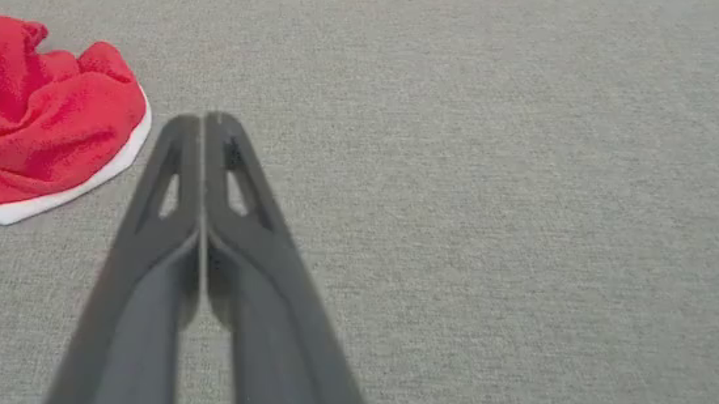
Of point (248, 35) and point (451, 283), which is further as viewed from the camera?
point (248, 35)

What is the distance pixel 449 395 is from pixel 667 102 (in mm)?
210

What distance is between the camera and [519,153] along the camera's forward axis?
1.089 ft

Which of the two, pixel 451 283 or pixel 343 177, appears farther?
pixel 343 177

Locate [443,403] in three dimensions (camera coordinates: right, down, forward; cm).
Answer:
(2.6, 6.8, 24.9)

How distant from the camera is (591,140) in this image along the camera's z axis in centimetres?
34.4

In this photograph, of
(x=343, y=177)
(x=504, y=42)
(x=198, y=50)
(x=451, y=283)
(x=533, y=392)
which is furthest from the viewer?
(x=504, y=42)

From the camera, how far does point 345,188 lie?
0.306m

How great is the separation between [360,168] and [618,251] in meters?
0.107

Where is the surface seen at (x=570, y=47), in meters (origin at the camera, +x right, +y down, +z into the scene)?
(0.120, -0.091, 0.404)

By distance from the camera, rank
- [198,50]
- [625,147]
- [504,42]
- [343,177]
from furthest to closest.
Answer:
[504,42]
[198,50]
[625,147]
[343,177]

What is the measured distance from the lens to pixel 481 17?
0.425m

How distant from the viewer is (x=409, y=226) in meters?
0.294

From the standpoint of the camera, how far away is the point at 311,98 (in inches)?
13.67

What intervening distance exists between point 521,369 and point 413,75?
17.1 centimetres

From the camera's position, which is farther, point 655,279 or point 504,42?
point 504,42

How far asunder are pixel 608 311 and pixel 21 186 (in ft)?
0.798

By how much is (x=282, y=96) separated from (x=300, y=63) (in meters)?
0.033

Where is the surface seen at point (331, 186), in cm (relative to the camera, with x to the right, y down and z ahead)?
(-1.3, -0.8, 30.6)

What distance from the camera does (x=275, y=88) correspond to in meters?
0.352

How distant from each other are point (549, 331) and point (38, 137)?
0.723 feet

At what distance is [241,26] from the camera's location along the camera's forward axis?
39.8cm

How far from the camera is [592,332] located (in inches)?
10.78
